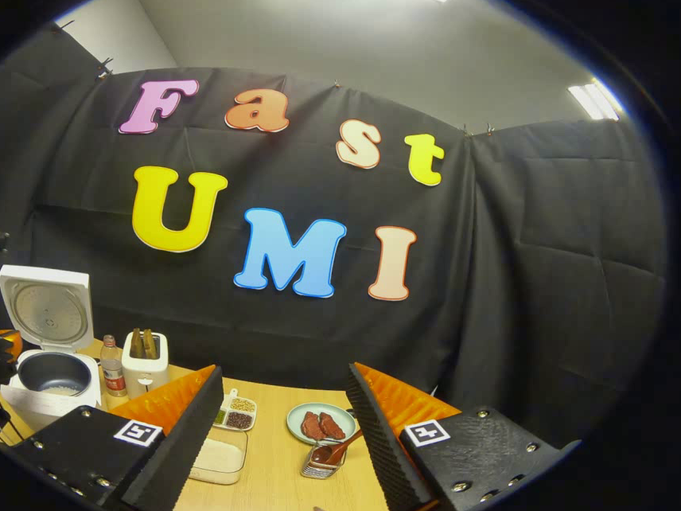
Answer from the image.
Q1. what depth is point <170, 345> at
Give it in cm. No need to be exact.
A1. The camera is 70 centimeters from point <170, 345>.

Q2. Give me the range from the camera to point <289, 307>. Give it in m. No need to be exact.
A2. Approximately 0.84 meters.

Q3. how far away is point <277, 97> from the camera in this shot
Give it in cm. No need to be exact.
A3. Depth: 78 centimeters.

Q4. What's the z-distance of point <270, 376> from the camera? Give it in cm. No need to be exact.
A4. About 83 centimeters.

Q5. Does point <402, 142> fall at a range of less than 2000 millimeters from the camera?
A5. yes

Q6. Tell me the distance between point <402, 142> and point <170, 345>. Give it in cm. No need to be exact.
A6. Just about 129 centimeters.

